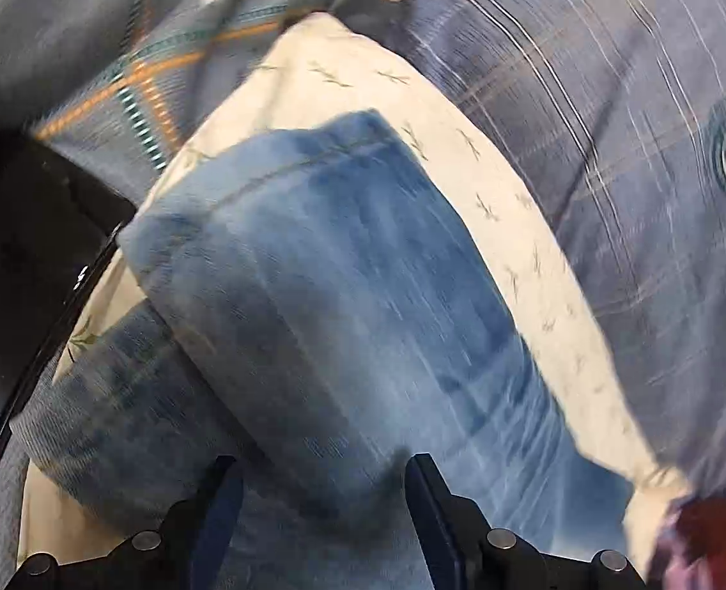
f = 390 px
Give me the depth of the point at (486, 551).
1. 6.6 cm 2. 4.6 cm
1

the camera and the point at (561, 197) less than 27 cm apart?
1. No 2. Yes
1

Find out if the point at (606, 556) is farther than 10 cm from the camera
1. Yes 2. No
2

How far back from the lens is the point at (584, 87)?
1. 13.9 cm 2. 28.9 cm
2

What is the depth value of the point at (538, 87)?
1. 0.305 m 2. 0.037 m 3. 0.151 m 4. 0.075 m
1

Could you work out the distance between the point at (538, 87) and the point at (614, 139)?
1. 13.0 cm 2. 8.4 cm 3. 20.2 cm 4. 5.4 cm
2

